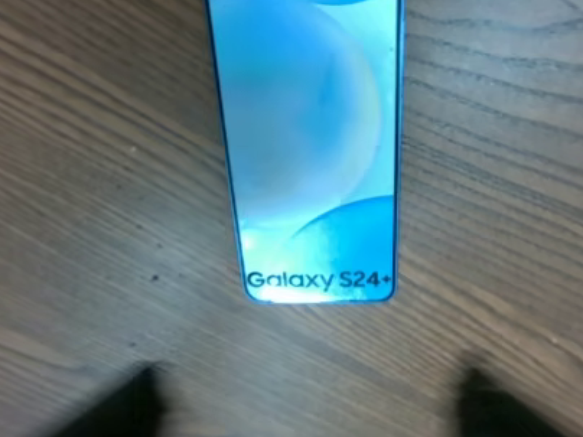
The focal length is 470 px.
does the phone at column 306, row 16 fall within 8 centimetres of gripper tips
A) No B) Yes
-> A) No
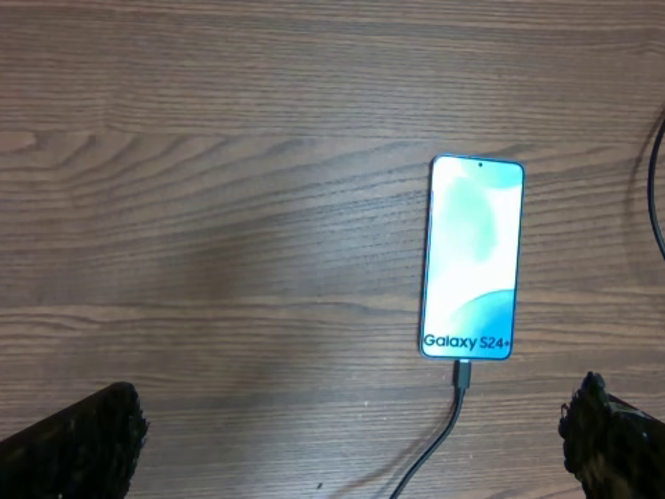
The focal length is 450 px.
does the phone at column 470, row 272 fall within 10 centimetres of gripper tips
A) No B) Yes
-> A) No
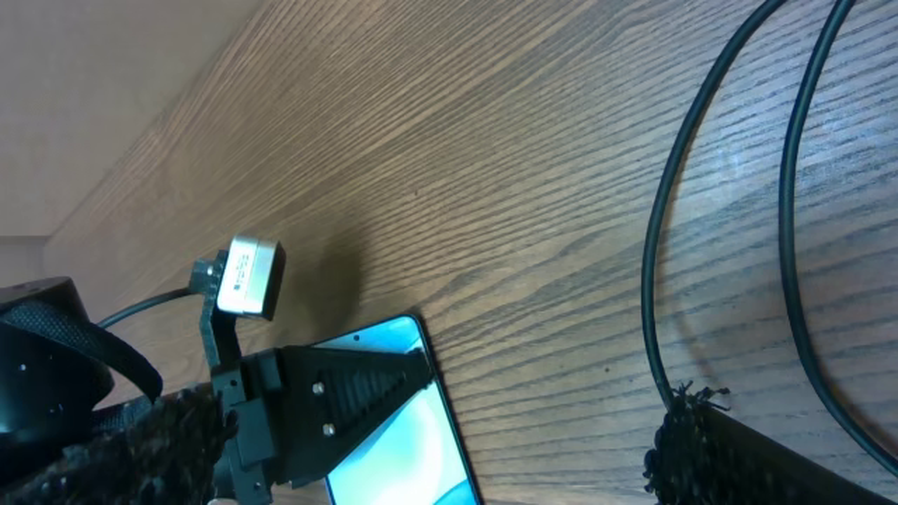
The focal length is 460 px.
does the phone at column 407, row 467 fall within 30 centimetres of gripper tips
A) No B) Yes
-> B) Yes
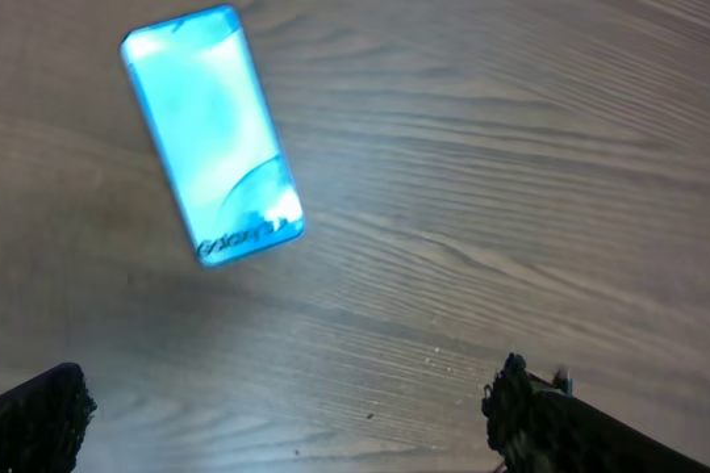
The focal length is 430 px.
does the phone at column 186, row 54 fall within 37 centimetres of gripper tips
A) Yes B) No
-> A) Yes
